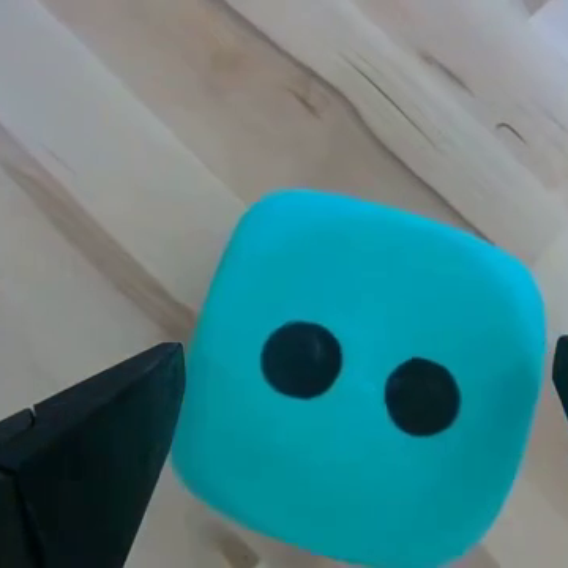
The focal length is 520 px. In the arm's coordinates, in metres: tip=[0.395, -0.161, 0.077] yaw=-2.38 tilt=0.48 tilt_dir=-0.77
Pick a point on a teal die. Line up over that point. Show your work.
Teal die: pixel (369, 346)
Spot straight below the gripper: (381, 367)
Offset right in the image: about -0.002 m
Offset up in the image: about 0.005 m
Image right, in the arm's axes = (cos(yaw), sin(yaw)) = (cos(-2.38), sin(-2.38)) = (-0.724, -0.690)
Image up, in the arm's axes = (-sin(yaw), cos(yaw)) = (0.690, -0.724)
Move = offset right * image right + offset up * image up = -0.002 * (-0.724, -0.690) + 0.005 * (0.690, -0.724) = (0.005, -0.002) m
New position = tip + move = (0.395, -0.161) + (0.005, -0.002) = (0.400, -0.163) m
Length of the move = sqrt(0.005^2 + (-0.002)^2) = 0.005 m
Lined up already (within 0.02 m)? 0.005 < 0.02, so yes
